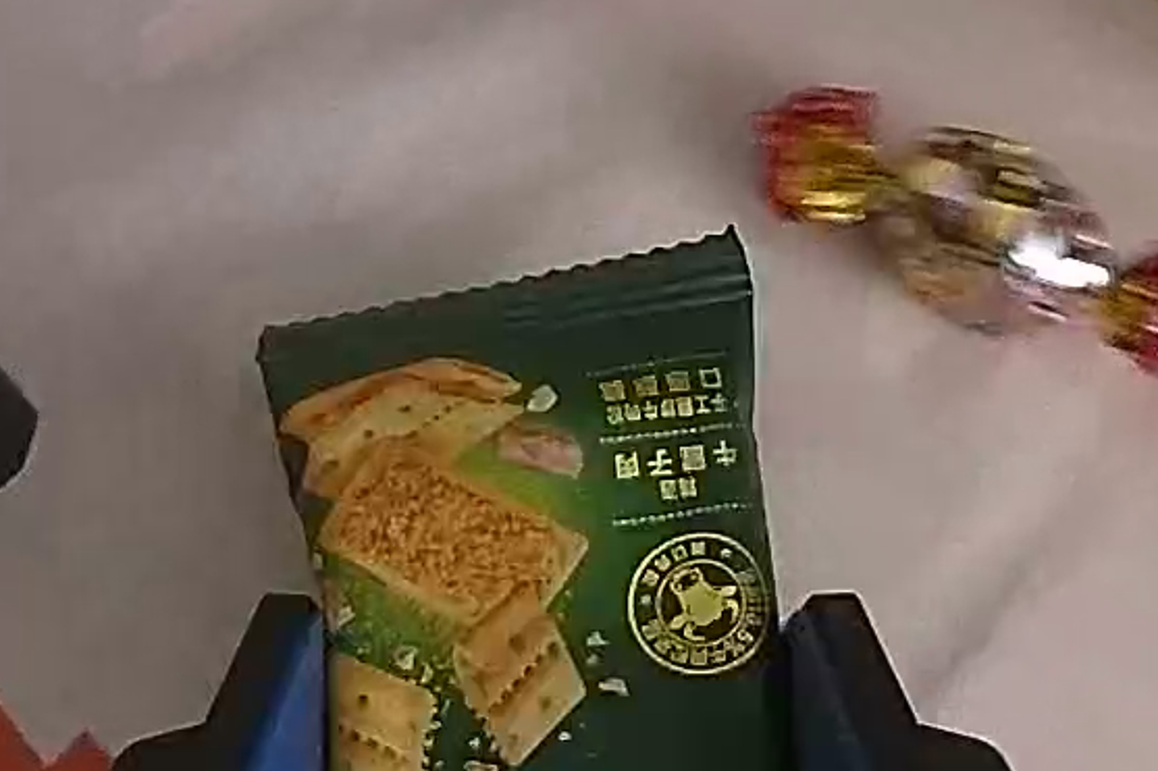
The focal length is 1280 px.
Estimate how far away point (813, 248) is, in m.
0.159
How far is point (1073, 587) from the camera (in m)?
0.138
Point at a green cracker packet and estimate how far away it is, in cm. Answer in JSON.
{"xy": [541, 682], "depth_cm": 10.6}
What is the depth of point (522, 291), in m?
0.124
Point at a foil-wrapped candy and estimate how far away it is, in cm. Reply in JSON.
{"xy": [988, 229], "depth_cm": 14.0}
